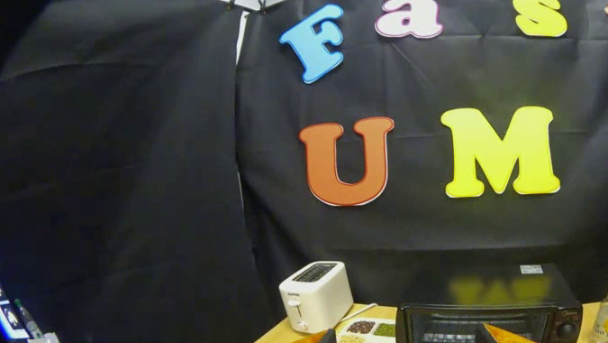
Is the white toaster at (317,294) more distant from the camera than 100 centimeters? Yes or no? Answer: No
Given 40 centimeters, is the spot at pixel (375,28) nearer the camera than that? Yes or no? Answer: No
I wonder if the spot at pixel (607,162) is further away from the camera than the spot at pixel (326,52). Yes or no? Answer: No
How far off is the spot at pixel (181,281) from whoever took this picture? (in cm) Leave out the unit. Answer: 76.9
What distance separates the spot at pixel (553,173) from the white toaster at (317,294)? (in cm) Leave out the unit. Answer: 73.1
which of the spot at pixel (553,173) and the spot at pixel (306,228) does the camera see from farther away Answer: spot at pixel (306,228)
